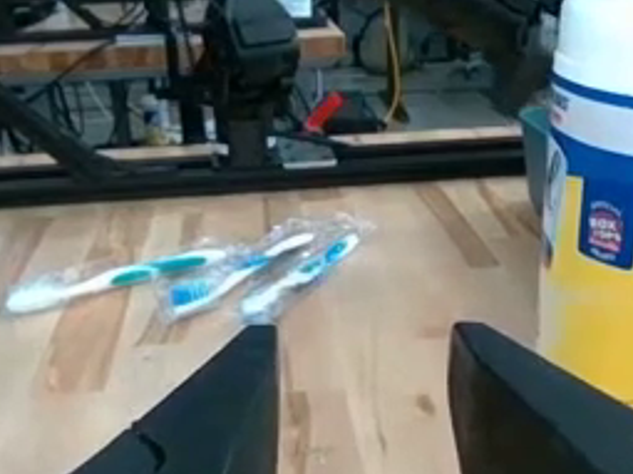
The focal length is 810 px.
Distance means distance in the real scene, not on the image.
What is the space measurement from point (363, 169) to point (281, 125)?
0.397ft

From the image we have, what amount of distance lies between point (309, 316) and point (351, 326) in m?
0.030

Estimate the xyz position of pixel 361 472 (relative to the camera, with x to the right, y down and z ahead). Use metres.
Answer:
(0.021, 0.109, 0.375)

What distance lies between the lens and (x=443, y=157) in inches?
30.81

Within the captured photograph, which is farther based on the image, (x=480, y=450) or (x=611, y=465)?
(x=480, y=450)

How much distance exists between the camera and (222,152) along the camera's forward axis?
2.552 feet

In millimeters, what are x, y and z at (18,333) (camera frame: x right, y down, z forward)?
(-190, 62, 513)

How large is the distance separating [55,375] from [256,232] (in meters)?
0.243

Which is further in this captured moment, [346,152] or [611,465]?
[346,152]

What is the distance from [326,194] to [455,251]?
7.03 inches

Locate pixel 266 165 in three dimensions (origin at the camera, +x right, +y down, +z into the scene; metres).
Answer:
(-0.048, -0.068, 0.771)

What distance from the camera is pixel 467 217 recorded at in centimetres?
68.1

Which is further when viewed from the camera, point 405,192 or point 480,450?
point 405,192

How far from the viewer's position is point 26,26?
7.016 ft

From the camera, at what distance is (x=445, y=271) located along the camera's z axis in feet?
1.898

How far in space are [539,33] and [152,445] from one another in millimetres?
513

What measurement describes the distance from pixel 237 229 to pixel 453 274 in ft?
0.642

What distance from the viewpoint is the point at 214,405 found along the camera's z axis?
79 mm

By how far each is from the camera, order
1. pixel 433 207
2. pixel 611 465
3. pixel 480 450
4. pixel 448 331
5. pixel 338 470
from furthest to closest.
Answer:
pixel 433 207
pixel 448 331
pixel 338 470
pixel 480 450
pixel 611 465

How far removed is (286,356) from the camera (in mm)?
478

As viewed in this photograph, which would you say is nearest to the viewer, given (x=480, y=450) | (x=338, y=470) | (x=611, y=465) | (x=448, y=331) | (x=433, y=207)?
(x=611, y=465)

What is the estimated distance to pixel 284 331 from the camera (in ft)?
1.655

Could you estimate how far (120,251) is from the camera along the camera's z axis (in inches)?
25.15
